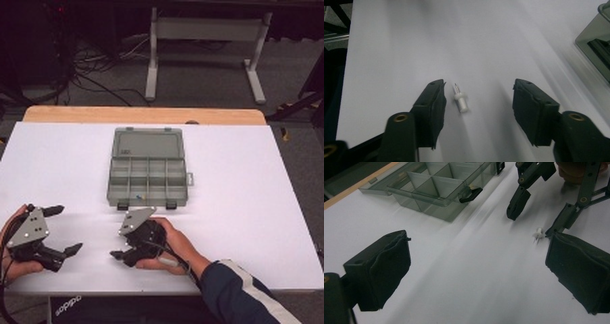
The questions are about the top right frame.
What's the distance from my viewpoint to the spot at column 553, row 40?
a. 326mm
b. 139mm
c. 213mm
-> b. 139mm
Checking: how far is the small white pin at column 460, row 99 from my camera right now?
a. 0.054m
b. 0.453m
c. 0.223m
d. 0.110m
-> d. 0.110m
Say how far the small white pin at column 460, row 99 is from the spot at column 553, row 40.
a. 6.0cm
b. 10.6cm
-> b. 10.6cm
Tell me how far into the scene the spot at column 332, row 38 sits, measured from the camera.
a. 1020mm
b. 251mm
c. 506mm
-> a. 1020mm
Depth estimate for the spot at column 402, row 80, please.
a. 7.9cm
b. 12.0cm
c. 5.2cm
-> b. 12.0cm
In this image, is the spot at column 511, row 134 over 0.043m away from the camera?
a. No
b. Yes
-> b. Yes
